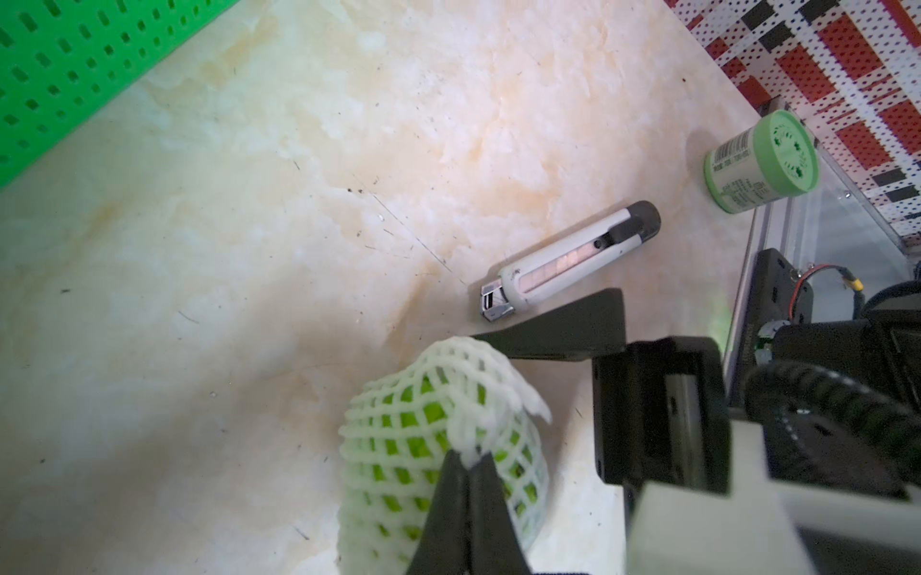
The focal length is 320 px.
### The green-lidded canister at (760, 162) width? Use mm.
58 millimeters

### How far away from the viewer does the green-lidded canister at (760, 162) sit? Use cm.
25.7 centimeters

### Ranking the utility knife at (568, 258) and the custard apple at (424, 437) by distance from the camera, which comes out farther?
the utility knife

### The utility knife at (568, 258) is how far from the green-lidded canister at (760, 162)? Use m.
0.191 meters

